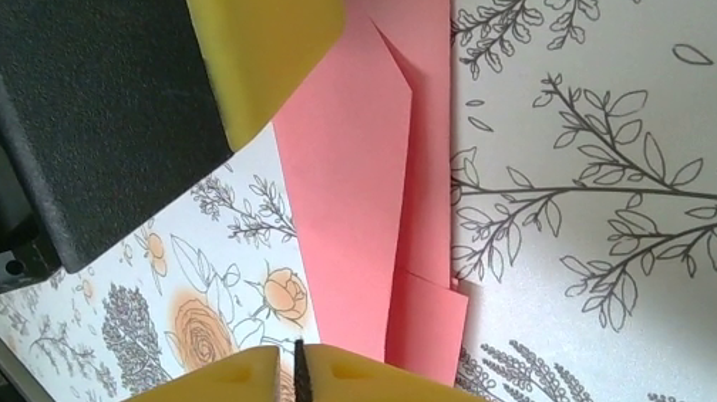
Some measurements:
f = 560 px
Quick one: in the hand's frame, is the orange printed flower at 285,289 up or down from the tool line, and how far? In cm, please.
down: 3.5

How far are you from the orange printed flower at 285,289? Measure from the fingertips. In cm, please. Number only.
7.5

